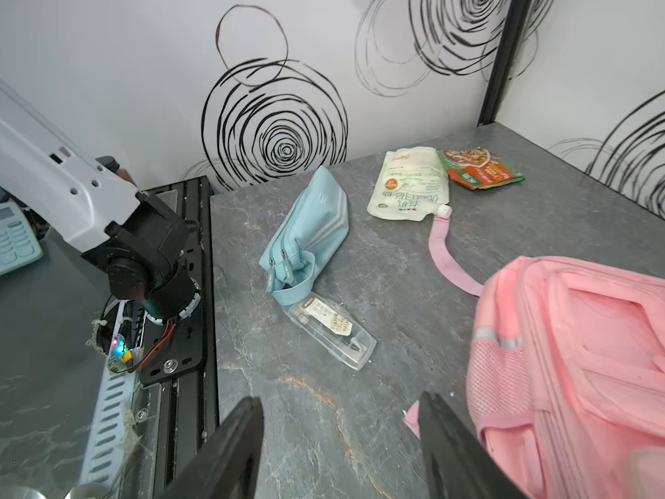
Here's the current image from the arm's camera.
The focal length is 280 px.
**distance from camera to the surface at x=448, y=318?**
36 cm

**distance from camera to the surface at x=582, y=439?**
20 cm

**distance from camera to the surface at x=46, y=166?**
23 cm

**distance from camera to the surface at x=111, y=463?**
28 cm

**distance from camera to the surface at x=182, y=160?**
59 cm

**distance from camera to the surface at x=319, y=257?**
41 cm

